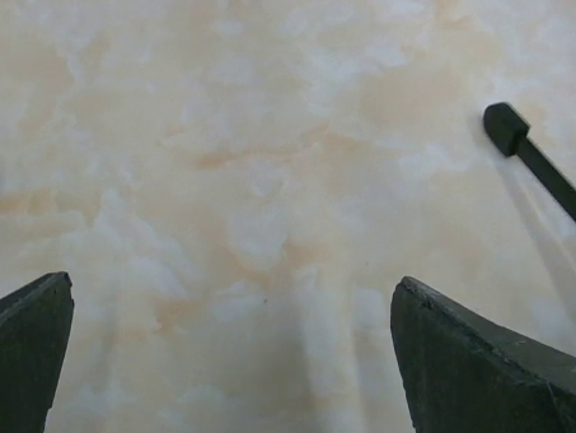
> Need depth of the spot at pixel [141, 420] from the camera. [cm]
18.7 cm
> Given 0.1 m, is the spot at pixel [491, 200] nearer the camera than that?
Nope
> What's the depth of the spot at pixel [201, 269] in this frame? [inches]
8.5 in
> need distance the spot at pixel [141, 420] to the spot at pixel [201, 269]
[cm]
6.1 cm
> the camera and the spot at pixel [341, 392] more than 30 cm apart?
Nope
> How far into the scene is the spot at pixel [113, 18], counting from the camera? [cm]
29.0 cm
